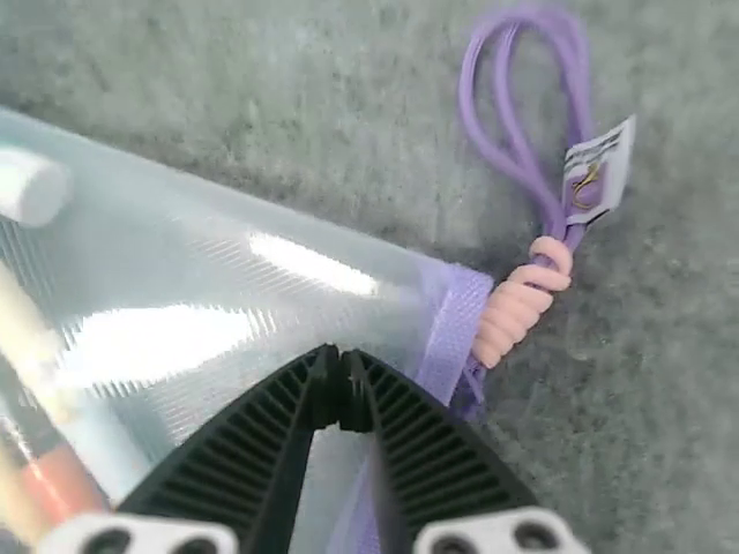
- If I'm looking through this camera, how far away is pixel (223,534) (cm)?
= 7.3
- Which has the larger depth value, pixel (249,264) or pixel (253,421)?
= pixel (249,264)
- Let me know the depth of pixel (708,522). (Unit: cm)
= 15.5
